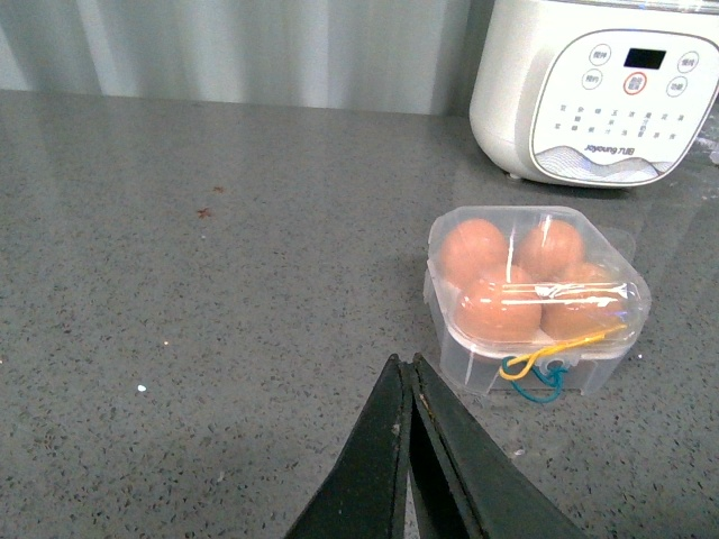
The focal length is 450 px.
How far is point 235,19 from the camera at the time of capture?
605 millimetres

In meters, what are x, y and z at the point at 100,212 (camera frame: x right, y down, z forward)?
(-0.215, -0.053, 0.370)

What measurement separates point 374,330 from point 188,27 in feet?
1.850

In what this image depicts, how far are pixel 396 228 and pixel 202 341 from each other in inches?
7.32

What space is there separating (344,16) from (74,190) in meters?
0.411

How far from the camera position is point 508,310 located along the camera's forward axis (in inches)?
8.18

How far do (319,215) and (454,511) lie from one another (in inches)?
13.28

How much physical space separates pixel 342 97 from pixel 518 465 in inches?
22.98

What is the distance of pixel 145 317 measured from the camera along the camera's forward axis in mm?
266

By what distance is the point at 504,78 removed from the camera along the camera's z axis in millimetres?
429

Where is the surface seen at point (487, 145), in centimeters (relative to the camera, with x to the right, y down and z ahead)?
(13.4, -13.8, 47.1)

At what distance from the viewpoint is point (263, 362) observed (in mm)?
241

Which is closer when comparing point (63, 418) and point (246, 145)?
point (63, 418)

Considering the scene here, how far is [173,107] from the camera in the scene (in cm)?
64.6

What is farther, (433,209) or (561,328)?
(433,209)

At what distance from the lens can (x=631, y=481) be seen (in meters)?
0.196

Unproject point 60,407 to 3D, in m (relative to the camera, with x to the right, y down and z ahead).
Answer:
(-0.142, 0.062, 0.211)

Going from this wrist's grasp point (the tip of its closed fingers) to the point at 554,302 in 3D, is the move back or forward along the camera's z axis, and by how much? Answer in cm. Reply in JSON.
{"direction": "forward", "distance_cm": 10.7}

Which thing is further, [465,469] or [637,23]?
[637,23]

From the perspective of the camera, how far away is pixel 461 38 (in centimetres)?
60.7

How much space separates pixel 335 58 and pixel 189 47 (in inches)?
8.08

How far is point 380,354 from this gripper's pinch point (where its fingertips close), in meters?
0.150

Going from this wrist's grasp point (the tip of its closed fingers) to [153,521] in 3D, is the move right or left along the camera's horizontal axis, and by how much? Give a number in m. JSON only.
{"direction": "left", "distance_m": 0.088}

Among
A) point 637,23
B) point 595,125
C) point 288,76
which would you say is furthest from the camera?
point 288,76

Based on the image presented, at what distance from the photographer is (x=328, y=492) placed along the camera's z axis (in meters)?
0.062

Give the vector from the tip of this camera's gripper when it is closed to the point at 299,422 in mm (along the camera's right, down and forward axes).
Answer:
(-37, 47, 109)

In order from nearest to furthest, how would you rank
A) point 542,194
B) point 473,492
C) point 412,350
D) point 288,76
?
point 473,492 → point 412,350 → point 542,194 → point 288,76
